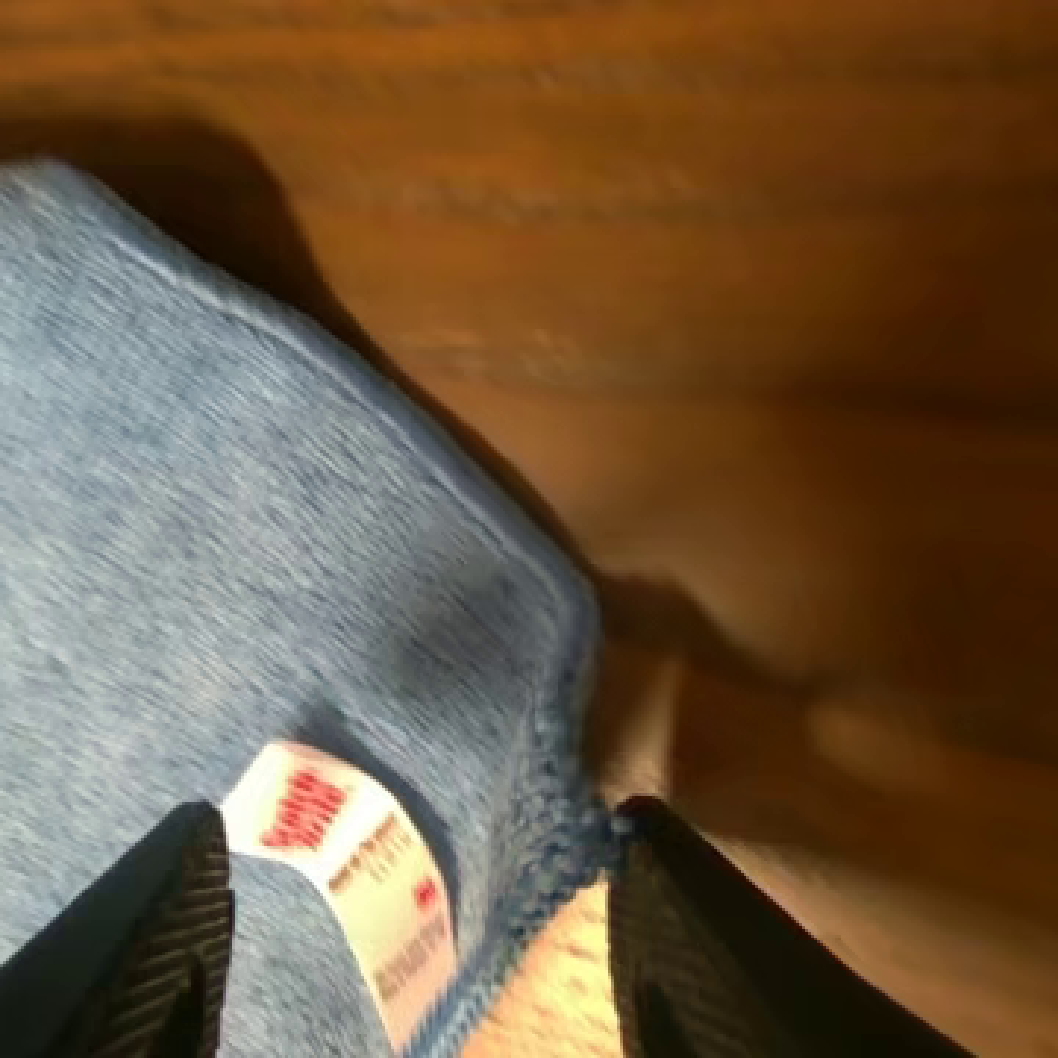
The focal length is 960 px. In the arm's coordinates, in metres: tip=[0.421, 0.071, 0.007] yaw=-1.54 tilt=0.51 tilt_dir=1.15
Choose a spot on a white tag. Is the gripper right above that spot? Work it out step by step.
White tag: pixel (310, 809)
Where the gripper would land: (463, 813)
Gap right in the picture: about -0.019 m
Gap up in the picture: about -0.003 m
Picture right, in the arm's axes = (cos(yaw), sin(yaw)) = (cos(-1.54), sin(-1.54)) = (0.031, -1.000)
Picture up, in the arm's axes = (-sin(yaw), cos(yaw)) = (1.000, 0.031)
Move = gap right * picture right + gap up * picture up = -0.019 * (0.031, -1.000) + (-0.003) * (1.000, 0.031) = (-0.004, 0.019) m
Target = tip + move = (0.421, 0.071) + (-0.004, 0.019) = (0.417, 0.090) m
Distance to move = sqrt((-0.004)^2 + 0.019^2) = 0.019 m
Lined up (within 0.02 m)? 0.019 < 0.02, so yes
